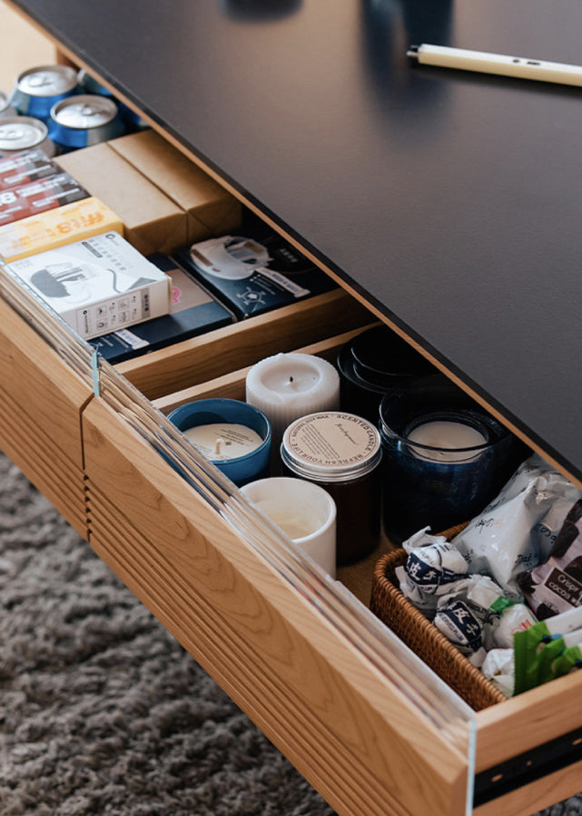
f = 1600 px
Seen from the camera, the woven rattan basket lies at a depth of 3.8 ft.
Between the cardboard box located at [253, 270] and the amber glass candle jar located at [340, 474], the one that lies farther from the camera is the cardboard box.
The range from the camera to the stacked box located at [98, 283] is 4.6 ft.
